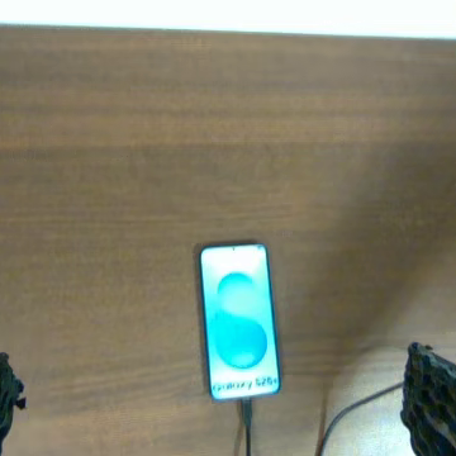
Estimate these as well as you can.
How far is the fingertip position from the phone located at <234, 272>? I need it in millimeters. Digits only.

353

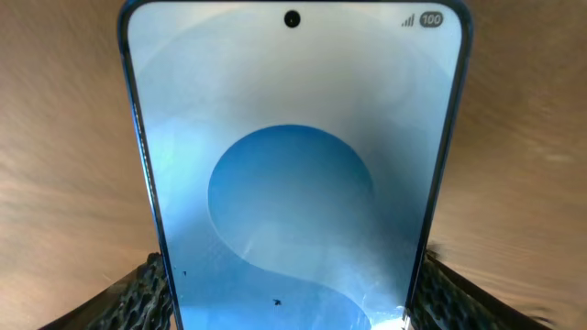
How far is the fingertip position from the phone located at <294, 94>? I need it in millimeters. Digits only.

57

